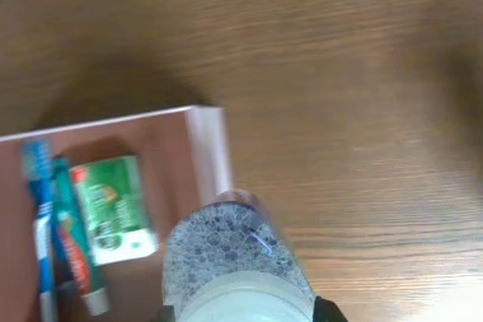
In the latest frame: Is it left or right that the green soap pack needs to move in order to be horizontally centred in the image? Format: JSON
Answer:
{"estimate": "right"}
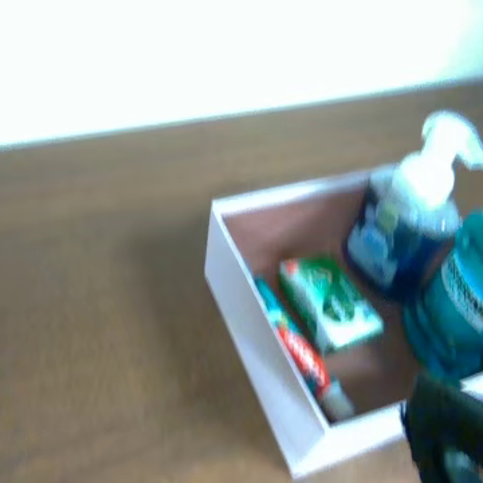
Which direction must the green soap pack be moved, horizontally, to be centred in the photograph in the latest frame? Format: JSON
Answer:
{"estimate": "left"}
